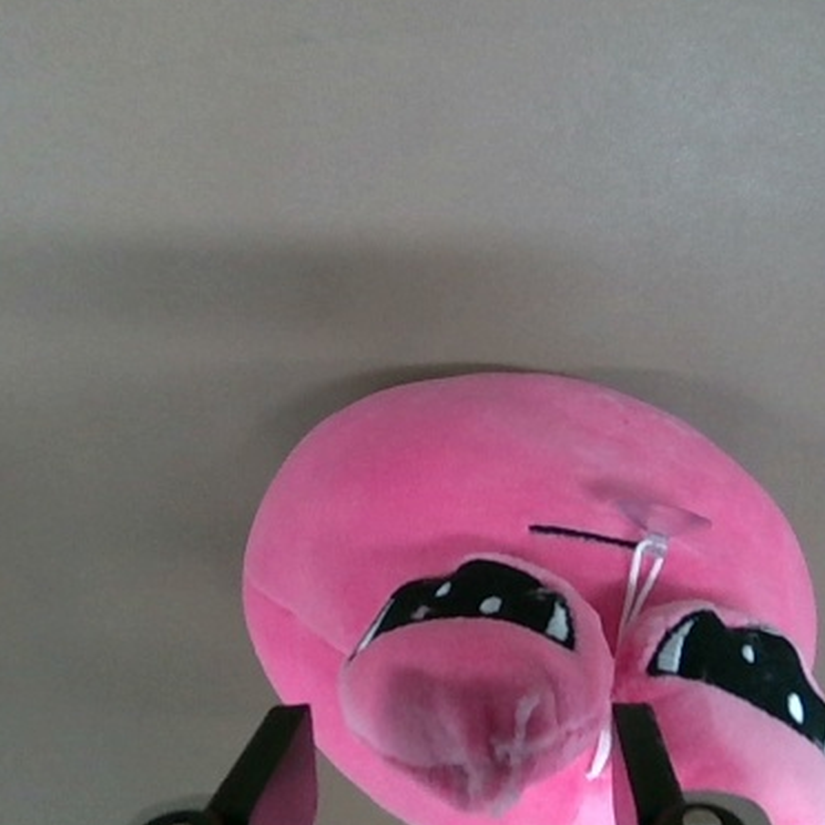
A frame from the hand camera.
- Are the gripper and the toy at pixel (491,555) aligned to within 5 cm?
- yes
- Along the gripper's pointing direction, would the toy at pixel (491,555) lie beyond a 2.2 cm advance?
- yes
